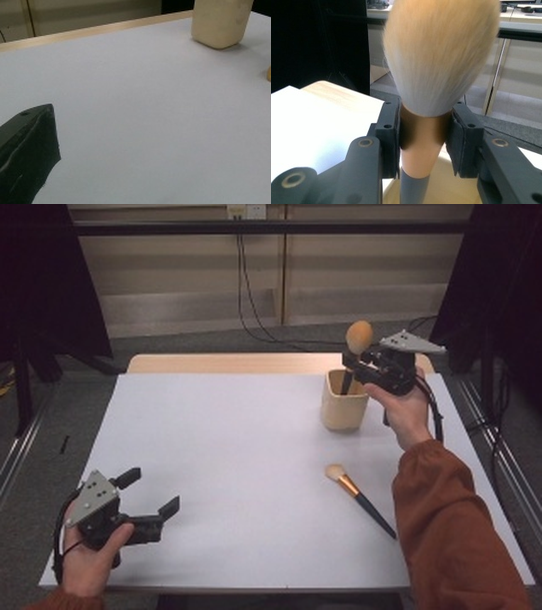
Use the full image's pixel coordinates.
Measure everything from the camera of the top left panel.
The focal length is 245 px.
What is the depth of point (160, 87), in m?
0.330
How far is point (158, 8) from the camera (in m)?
1.935
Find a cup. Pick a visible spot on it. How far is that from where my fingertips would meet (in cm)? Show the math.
Where the fingertips would meet: at (167, 113), depth ≈ 11.4 cm
Cup: at (221, 11), depth ≈ 40.3 cm
Forward = object depth − fingertip depth = 40.3 − 11.4 = 28.9 cm
Right of the fingertips ≈ 11.4 cm
Down from the fingertips ≈ -14.8 cm
Total distance = √(forward² + right² + down²) = √(28.9² + 11.4² + (-14.8)²) = 34.4 cm
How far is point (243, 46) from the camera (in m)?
0.465
